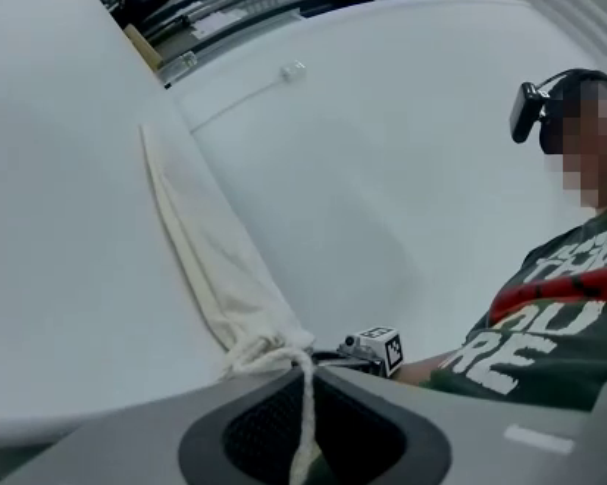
Q: Answer this for the image: the spot at column 381, row 275 closer to the camera than the spot at column 299, row 185?
A: yes
Q: Answer this for the image: the spot at column 341, row 197 closer to the camera than the spot at column 224, row 99?
A: yes
Q: I'm wondering how far the spot at column 341, row 197 is from the spot at column 299, row 185. Roughly is fine. Tell me briefly.
A: approx 14 cm
Q: Tell me the distance from the camera to the spot at column 284, row 163. Roughly is fine. Tell me briefly.
A: Close to 73 cm.
Q: The spot at column 224, row 99 is how far from the spot at column 284, row 163? Roughly is fine. Answer in a sentence.
A: That's roughly 44 cm.
Q: I want to know how far the spot at column 200, row 102 is from the camera. Roughly is fine. Tell me briefly.
A: Looks like 83 cm.
